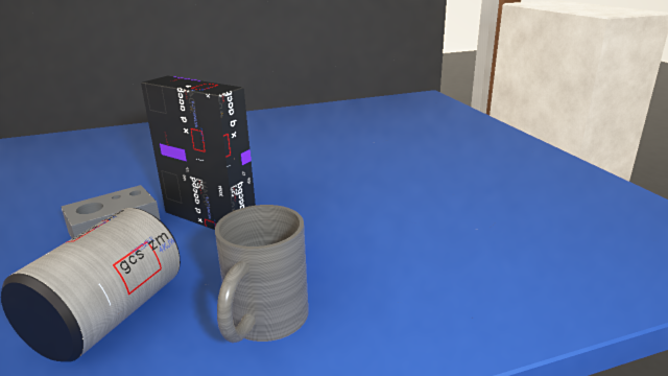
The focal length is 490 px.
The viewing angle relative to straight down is 64°.
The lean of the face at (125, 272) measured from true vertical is 26°.
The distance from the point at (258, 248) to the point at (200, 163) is 18.8 centimetres.
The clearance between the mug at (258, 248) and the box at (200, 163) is 9.5 centimetres.
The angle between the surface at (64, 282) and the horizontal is 35°.
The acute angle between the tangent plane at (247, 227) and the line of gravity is 0°.
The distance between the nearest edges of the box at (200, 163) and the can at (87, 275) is 8.6 centimetres.
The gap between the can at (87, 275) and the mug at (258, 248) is 4.9 centimetres.
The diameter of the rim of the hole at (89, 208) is 2.6 centimetres.
